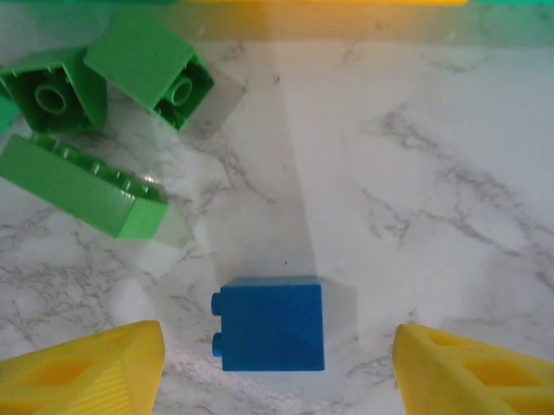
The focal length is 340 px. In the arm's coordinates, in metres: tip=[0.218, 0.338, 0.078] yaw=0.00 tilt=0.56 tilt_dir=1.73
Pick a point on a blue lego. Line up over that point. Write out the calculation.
Blue lego: pixel (272, 315)
Where the gripper would land: (288, 318)
Offset right in the picture ≈ -0.006 m
Offset up in the picture ≈ 0.002 m
Picture right, in the arm's axes = (cos(yaw), sin(yaw)) = (cos(0.00), sin(0.00)) = (1.000, 0.000)
Picture up, in the arm's axes = (-sin(yaw), cos(yaw)) = (0.000, 1.000)
Move = offset right × picture right + offset up × picture up = -0.006 × (1.000, 0.000) + 0.002 × (0.000, 1.000) = (-0.006, 0.002) m
Goal = tip + move = (0.218, 0.338) + (-0.006, 0.002) = (0.212, 0.340) m
Length of the move = √((-0.006)² + 0.002²) = 0.006 m
Already lined up (within 0.02 m)? 0.006 < 0.02, so yes
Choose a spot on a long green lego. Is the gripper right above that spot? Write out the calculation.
Long green lego: pixel (100, 194)
Where the gripper would land: (288, 318)
Offset right in the picture ≈ -0.076 m
Offset up in the picture ≈ 0.048 m
Picture right, in the arm's axes = (cos(yaw), sin(yaw)) = (cos(0.00), sin(0.00)) = (1.000, 0.000)
Picture up, in the arm's axes = (-sin(yaw), cos(yaw)) = (0.000, 1.000)
Move = offset right × picture right + offset up × picture up = -0.076 × (1.000, 0.000) + 0.048 × (0.000, 1.000) = (-0.076, 0.048) m
Goal = tip + move = (0.218, 0.338) + (-0.076, 0.048) = (0.142, 0.386) m
Length of the move = √((-0.076)² + 0.048²) = 0.090 m
Lined up (within 0.02 m)? 0.090 ≥ 0.02, so no
